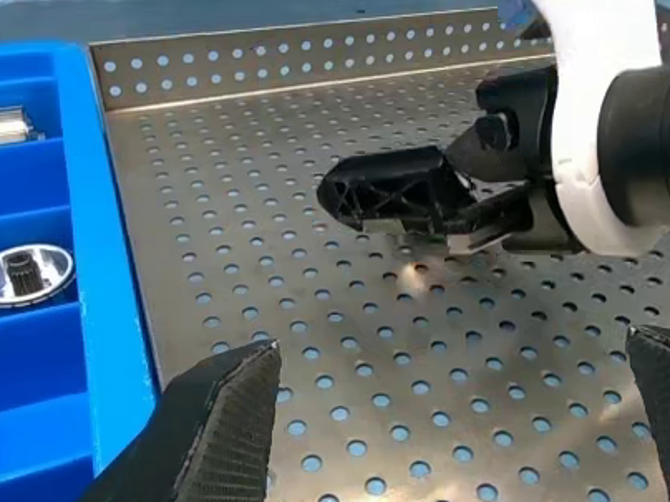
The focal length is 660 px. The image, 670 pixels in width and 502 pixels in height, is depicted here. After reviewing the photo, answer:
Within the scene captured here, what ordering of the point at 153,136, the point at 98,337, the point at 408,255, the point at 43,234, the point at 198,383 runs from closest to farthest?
the point at 198,383 < the point at 98,337 < the point at 43,234 < the point at 408,255 < the point at 153,136

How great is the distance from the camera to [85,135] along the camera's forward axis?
9.45 inches

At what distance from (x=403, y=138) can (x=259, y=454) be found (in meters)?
0.30

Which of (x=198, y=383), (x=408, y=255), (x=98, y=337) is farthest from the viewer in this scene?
(x=408, y=255)

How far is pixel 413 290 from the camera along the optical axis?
26.9 cm

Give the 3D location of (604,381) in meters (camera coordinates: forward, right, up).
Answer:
(0.228, 0.099, -0.048)

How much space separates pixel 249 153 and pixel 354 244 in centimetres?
9.7

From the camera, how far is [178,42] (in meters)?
0.38

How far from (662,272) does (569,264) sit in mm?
42

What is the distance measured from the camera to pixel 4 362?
0.19 metres

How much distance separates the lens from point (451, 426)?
21.5 centimetres

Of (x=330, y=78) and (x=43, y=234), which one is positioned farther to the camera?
(x=330, y=78)

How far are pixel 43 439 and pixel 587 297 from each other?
0.21 metres

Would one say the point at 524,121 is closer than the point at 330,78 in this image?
Yes

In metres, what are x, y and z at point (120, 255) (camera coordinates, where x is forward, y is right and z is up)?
(0.184, -0.059, -0.002)

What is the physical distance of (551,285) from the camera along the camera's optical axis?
27.3 centimetres

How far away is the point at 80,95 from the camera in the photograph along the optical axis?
0.875ft

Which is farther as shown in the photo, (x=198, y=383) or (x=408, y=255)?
(x=408, y=255)

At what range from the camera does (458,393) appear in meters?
0.23

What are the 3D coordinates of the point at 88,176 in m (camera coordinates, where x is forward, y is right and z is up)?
(0.217, -0.079, 0.024)

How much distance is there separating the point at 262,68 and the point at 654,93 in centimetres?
28.0

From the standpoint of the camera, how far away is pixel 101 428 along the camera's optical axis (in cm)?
13.8

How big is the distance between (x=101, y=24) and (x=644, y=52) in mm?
418
